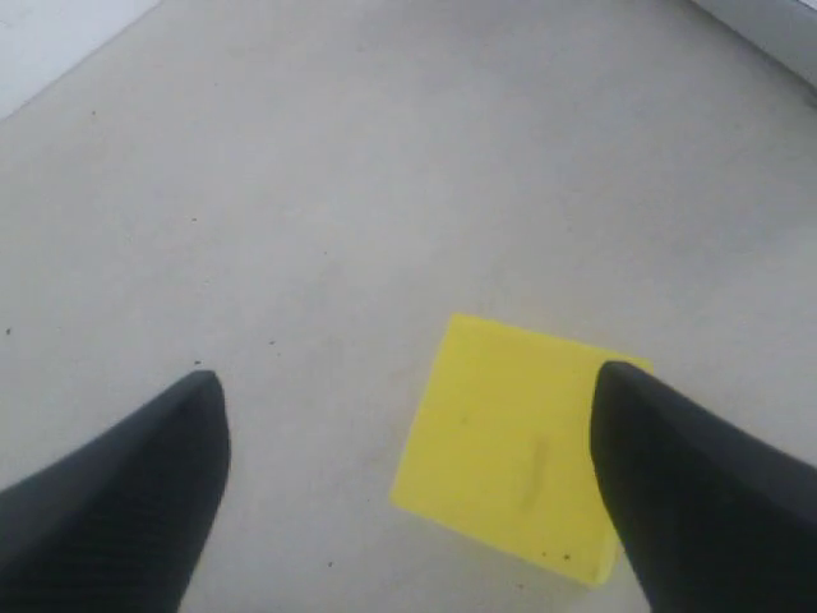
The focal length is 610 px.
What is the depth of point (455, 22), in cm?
33.0
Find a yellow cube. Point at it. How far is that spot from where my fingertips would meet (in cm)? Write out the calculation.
Where the fingertips would meet: pixel (398, 422), depth: about 12.1 cm
Yellow cube: pixel (498, 465), depth: about 17.4 cm
Ahead = object depth - fingertip depth = 17.4 - 12.1 = 5.3 cm
Right of the fingertips: about 2.8 cm
Down from the fingertips: about 2.4 cm
Distance = sqrt(ahead^2 + right^2 + down^2) = sqrt(5.3^2 + 2.8^2 + 2.4^2) = 6.5 cm
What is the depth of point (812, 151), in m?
0.24
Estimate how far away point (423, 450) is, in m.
0.18
